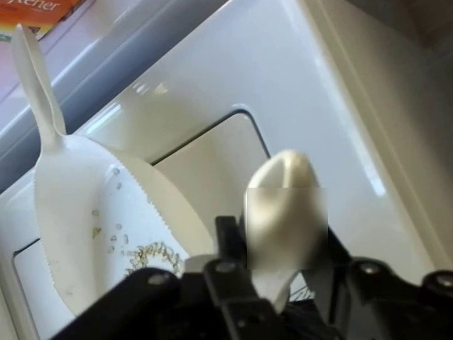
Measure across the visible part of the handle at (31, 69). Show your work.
Real span ~ 13.8 cm
Endpoints: (17, 25), (57, 148)
Apparent span = sqrt((57 - 17)**2 + (148 - 25)**2) = 129 px
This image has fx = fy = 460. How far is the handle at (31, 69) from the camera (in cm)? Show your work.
Depth = focal length * real span / apparent span = 460 * 13.8 / 129 = 49.2 cm
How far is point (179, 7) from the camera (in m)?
0.51
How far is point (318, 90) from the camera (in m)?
0.36
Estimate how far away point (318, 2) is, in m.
0.39
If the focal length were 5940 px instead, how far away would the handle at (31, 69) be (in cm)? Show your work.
Depth = focal length * real span / apparent span = 5940 * 13.8 / 129 = 635.4 cm
